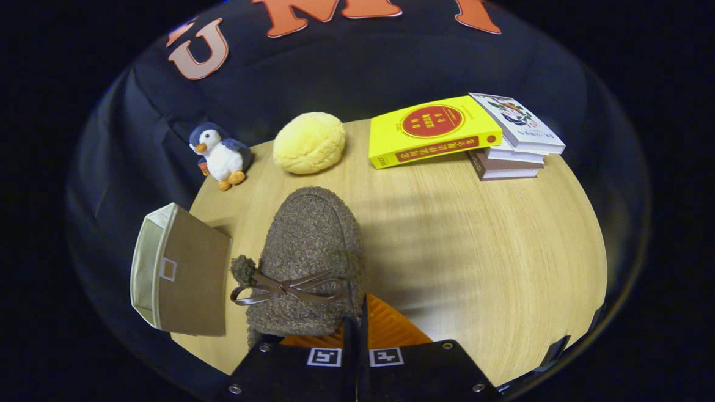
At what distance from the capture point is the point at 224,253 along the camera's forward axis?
35.4cm

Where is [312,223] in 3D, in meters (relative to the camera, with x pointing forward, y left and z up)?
(0.137, 0.031, -0.018)

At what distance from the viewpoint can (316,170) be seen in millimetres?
427

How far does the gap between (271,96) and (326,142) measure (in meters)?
0.404

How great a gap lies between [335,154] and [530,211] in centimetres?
41.7

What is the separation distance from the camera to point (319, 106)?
593 mm

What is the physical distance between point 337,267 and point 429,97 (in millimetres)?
618

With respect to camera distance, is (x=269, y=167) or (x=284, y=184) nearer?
(x=284, y=184)

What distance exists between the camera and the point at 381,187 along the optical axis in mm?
384

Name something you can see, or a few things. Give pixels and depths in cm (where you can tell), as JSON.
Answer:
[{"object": "thin brown leather bow", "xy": [287, 287], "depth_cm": 10.3}, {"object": "fuzzy brown shoe", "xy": [308, 255], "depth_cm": 12.0}, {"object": "soft fabric box", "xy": [180, 270]}, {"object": "lumpy yellow bun-shaped cushion", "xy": [309, 142], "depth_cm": 37.8}, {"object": "plush penguin", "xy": [220, 153], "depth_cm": 44.8}]

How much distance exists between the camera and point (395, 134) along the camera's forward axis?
0.401 m

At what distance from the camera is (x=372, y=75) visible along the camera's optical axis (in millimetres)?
476

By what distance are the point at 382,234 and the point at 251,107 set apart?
70.4 cm

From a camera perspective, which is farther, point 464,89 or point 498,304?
point 464,89

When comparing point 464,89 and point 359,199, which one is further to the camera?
point 464,89

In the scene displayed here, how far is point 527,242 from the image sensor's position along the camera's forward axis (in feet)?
0.785

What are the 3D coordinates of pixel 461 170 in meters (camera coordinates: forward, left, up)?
(0.368, -0.210, 0.074)

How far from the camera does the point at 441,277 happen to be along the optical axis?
252mm
